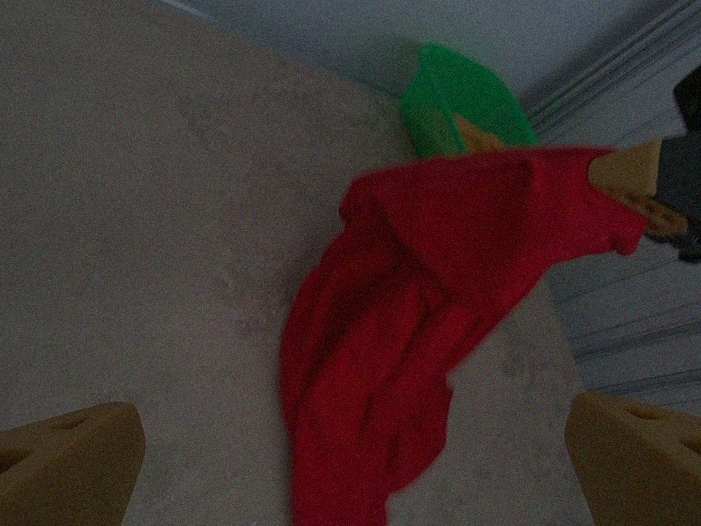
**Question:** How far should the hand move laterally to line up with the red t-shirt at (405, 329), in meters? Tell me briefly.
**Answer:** Something like 0.044 m right.

